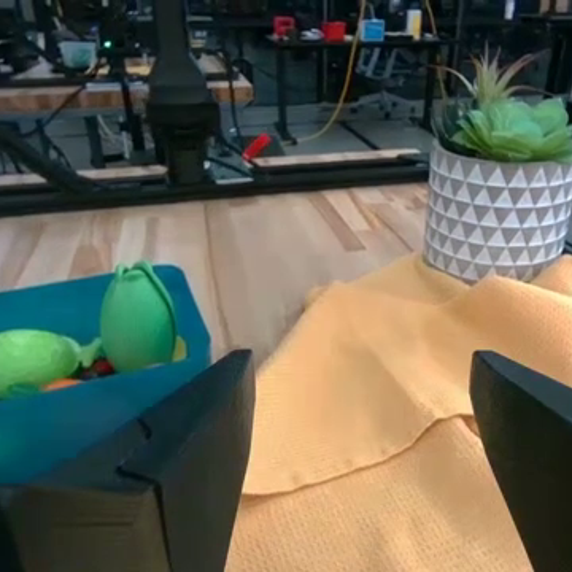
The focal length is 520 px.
Estimate the distance from the camera to the produce located at (70, 347).
Approximately 33.2 cm.
Which way should the end effector shift to line up with the produce located at (70, 347), left or right?
Pretty sure it's left.
